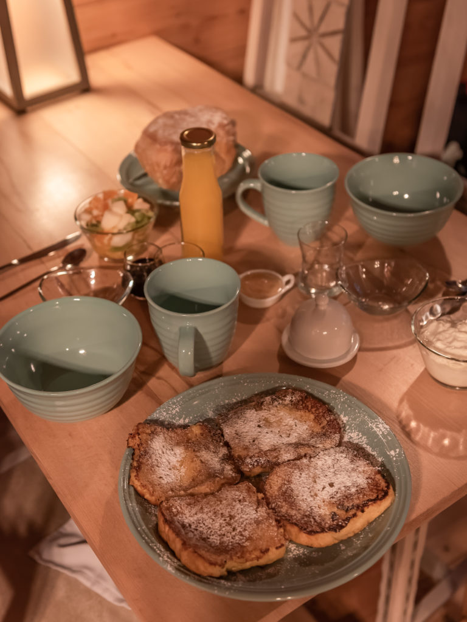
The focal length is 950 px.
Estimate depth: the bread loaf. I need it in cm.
124 cm.
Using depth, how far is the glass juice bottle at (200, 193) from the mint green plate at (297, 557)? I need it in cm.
44 cm.
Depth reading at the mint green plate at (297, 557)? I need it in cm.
86 cm.
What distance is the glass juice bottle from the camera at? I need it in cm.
110 cm.
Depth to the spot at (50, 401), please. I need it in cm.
94 cm.
